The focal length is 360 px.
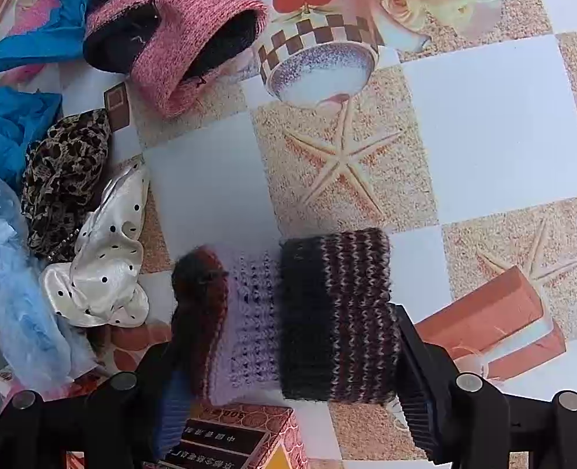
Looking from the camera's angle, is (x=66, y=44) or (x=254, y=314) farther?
(x=66, y=44)

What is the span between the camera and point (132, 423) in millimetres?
66

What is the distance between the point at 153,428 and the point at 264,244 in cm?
10.4

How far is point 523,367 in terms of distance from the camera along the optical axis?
128mm

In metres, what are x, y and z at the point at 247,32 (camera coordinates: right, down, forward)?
(-0.015, -0.073, 0.116)

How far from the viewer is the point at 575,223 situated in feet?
0.353

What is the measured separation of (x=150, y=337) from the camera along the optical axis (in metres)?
0.206

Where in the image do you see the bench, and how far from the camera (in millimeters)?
[496, 124], 112 millimeters

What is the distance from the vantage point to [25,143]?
0.551ft

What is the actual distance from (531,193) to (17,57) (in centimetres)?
23.8

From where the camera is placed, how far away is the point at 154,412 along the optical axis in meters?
0.068

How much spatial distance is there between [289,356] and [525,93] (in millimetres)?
122

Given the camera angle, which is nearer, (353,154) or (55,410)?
(55,410)

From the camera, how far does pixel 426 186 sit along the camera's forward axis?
12.8 cm

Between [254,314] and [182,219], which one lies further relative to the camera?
[182,219]

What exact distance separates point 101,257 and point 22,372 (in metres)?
0.076

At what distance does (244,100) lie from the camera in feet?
0.482

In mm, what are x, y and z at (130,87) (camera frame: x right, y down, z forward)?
(-85, -77, 167)
